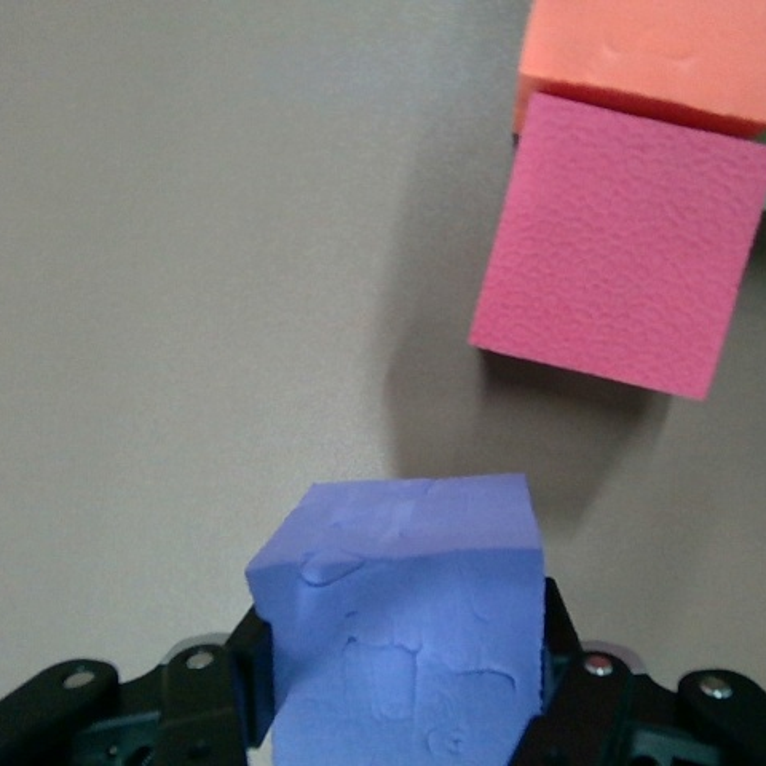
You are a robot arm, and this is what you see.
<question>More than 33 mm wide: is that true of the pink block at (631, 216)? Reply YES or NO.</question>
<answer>YES</answer>
